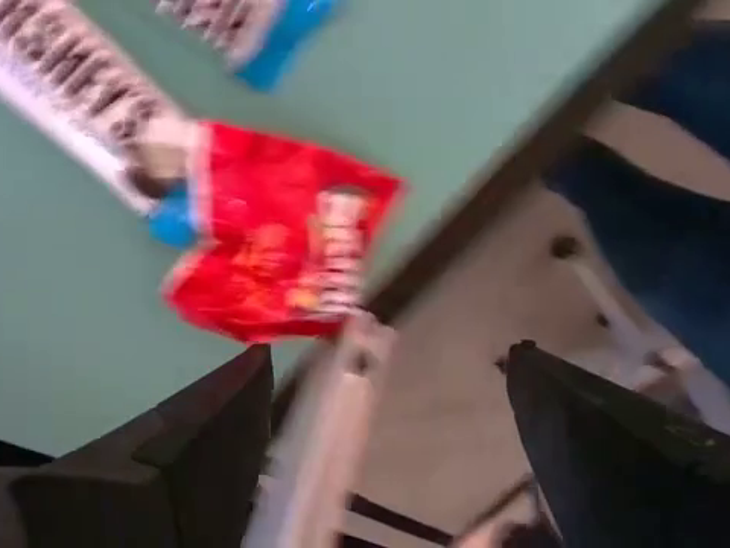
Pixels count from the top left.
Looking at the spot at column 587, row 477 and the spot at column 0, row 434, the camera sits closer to the spot at column 587, row 477.
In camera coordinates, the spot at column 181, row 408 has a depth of 0.073 metres.
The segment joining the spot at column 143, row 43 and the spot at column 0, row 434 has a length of 0.151 metres.
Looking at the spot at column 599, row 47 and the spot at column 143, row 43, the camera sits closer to the spot at column 143, row 43.
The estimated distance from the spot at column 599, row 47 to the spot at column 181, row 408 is 0.179 metres.
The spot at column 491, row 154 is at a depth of 0.184 metres.
